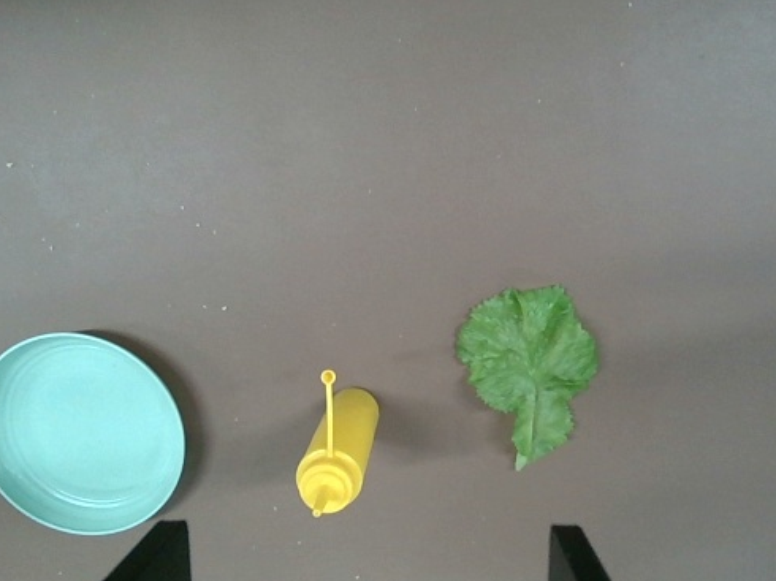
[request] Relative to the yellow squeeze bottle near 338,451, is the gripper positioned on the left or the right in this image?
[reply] Right.
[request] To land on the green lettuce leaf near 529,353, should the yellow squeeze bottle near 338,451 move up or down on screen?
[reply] Up.
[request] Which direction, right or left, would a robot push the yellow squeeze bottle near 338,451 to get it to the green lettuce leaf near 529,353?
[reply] Right.
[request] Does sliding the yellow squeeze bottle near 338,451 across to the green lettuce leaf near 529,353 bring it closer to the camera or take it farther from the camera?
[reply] Farther.
